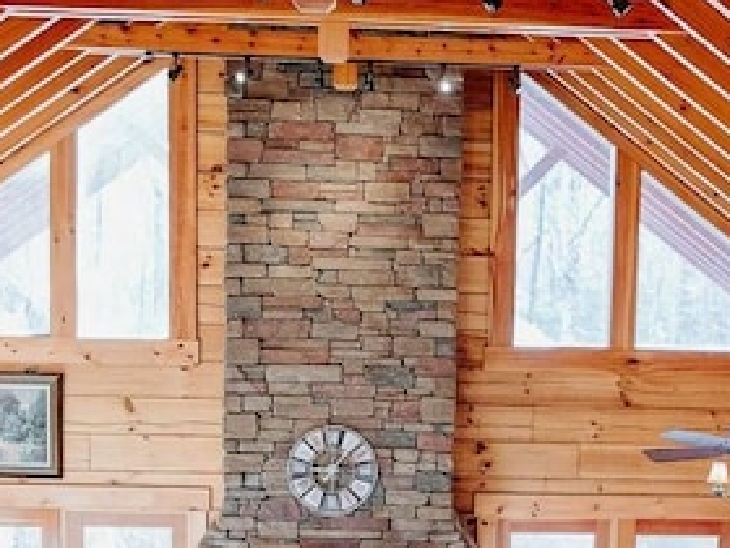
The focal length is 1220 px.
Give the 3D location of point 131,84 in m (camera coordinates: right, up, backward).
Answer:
(-1.50, 1.22, -8.31)

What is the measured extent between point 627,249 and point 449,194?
137 centimetres

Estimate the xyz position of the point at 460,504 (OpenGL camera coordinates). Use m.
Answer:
(0.65, -1.57, -8.21)

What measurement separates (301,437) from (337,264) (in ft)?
3.65

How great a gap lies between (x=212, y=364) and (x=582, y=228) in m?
2.65

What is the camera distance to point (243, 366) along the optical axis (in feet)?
25.5

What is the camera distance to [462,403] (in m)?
8.17

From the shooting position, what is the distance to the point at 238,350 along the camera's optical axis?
7770mm

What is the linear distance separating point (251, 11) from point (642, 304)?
157 inches

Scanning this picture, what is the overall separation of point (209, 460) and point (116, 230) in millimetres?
1646

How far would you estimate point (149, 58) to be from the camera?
8.13 meters

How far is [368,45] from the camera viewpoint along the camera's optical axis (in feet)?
22.1

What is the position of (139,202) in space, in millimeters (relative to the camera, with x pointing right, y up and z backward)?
(-1479, 462, -8368)

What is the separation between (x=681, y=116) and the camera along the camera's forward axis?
6132 millimetres

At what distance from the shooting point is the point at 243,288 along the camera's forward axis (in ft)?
25.4

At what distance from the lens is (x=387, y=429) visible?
7.76 meters

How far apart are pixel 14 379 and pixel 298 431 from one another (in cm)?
195

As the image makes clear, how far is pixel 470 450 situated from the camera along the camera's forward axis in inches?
322
